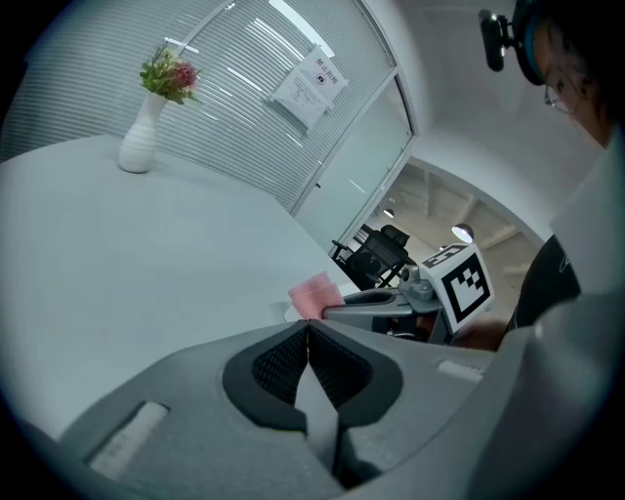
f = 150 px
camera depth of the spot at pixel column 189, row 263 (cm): 16.7
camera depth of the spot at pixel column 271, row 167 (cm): 86.8
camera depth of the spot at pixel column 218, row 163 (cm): 66.9
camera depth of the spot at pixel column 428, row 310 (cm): 11.4
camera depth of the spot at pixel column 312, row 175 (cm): 107.5
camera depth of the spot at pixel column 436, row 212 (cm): 391.8
